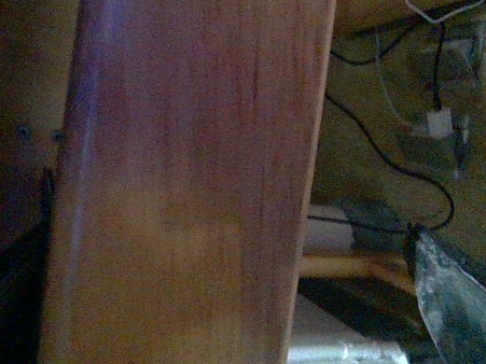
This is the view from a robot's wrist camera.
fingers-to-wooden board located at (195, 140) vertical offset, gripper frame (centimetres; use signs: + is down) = -3.3
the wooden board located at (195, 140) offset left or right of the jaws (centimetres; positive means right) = -0.9
